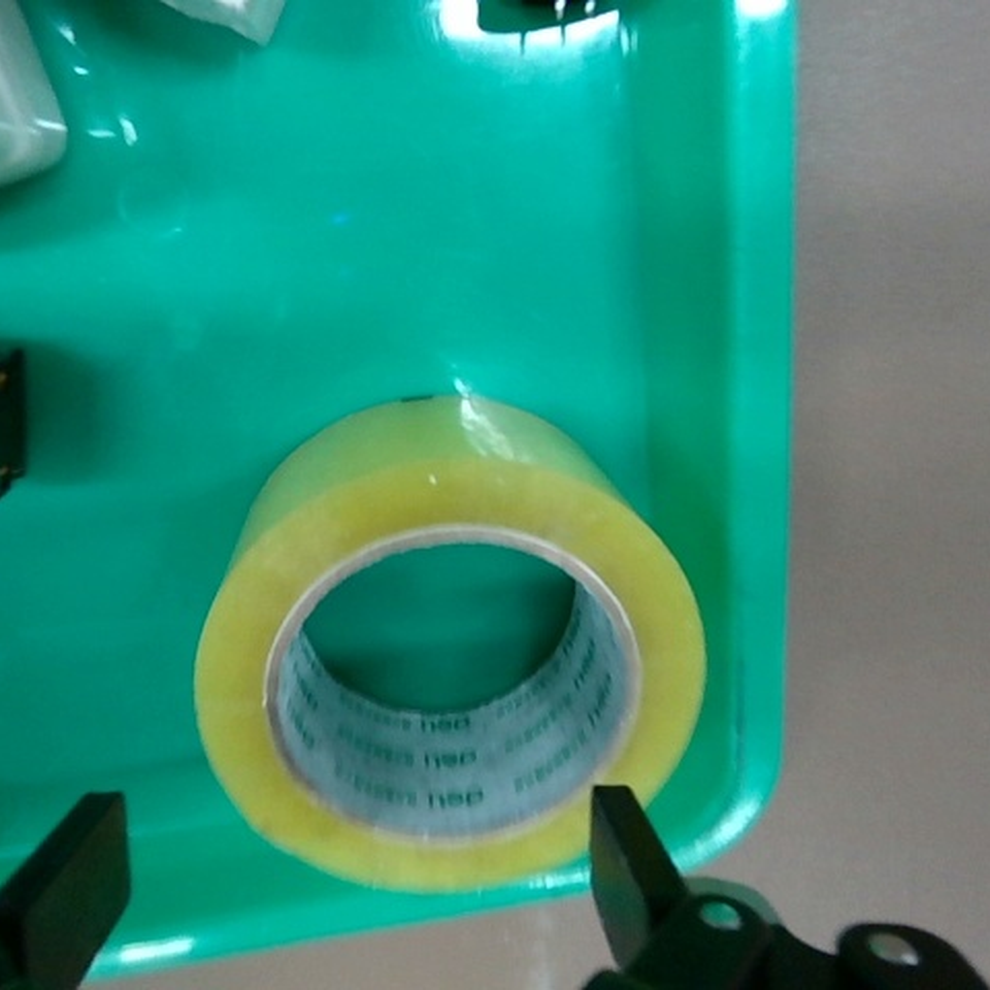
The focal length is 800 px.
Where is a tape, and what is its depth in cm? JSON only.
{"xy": [386, 795], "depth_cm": 20.1}
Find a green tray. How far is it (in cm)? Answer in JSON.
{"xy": [386, 205], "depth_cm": 17.7}
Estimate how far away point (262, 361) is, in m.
0.188
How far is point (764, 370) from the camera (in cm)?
17.1
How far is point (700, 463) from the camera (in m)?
0.189
